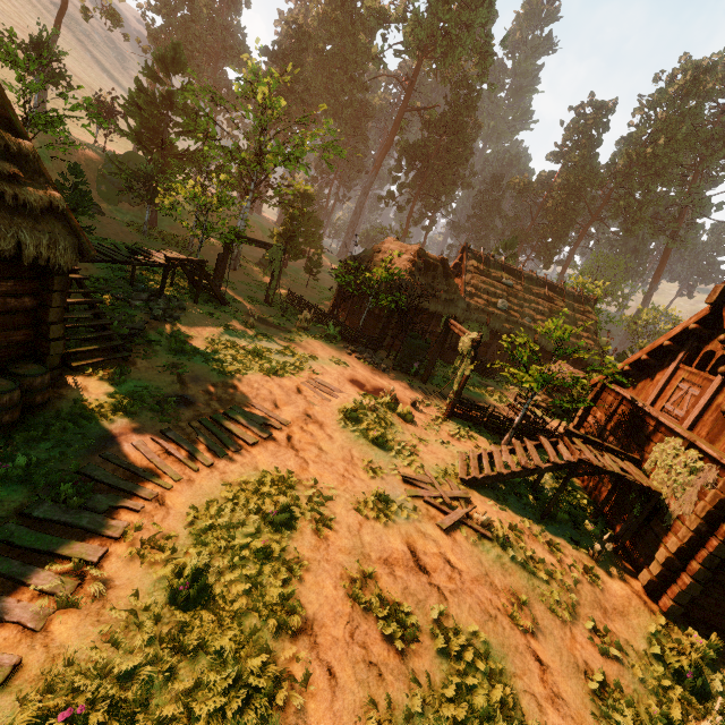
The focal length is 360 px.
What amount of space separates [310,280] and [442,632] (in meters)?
36.4

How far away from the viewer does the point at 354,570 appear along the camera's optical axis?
680cm

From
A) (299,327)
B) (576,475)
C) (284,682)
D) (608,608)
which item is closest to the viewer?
(284,682)

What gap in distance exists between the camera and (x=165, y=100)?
93.2ft

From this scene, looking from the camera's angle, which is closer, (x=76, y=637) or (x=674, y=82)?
(x=76, y=637)

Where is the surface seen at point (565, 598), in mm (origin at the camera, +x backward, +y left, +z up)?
(-8273, -4641, -5391)

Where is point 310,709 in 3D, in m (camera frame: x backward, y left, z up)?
(-4.77, 0.68, -4.57)

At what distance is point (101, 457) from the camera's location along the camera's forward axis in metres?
7.07

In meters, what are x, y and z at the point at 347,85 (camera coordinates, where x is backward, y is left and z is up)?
(-55.06, 2.32, 42.07)

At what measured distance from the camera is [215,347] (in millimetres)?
12859

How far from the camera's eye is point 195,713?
427 centimetres

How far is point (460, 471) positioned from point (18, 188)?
12.1 m

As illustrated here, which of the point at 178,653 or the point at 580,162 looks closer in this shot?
the point at 178,653

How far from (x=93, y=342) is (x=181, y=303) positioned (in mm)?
4488

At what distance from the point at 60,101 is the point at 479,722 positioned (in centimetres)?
7127

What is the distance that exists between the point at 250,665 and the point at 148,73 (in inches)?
1511

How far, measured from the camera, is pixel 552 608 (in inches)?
311

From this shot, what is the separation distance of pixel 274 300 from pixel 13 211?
18.2m

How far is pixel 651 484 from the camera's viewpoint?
31.9ft

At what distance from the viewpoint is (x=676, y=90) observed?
51312mm

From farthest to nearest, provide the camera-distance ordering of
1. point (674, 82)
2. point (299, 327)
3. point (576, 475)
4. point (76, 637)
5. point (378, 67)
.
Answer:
1. point (674, 82)
2. point (378, 67)
3. point (299, 327)
4. point (576, 475)
5. point (76, 637)

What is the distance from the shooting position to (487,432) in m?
15.3
